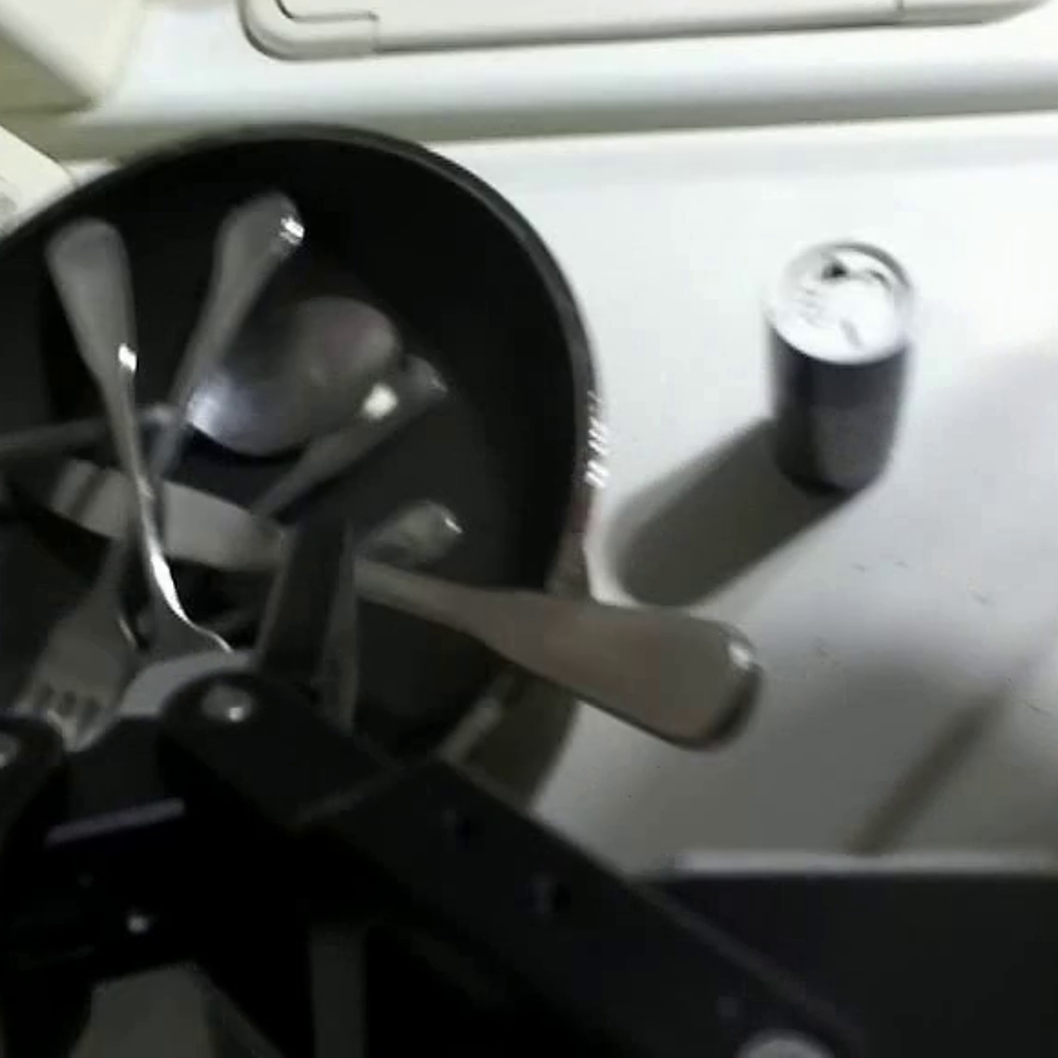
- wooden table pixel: not visible
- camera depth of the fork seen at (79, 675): 33 centimeters
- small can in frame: true
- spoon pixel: (292, 374)
